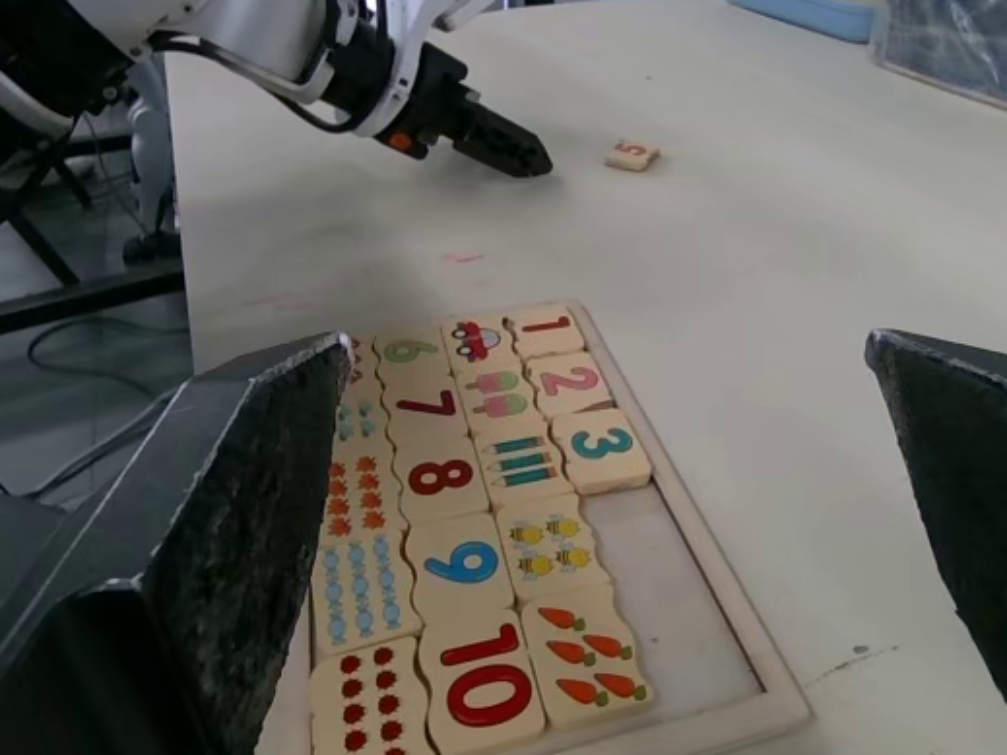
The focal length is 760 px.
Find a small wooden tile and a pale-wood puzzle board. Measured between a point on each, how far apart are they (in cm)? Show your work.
Small wooden tile: pixel (474, 660), depth ≈ 19.7 cm
Pale-wood puzzle board: pixel (685, 656), depth ≈ 20.1 cm
Difference in the image plane ≈ 5.6 cm
Depth difference = 20.1 − 19.7 = 0.4 cm
Total distance = √(difference in the image plane² + depth difference²) = √(5.6² + 0.4²) = 5.6 cm
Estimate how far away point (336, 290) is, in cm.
35.9
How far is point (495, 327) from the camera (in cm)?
32.4
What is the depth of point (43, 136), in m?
0.34
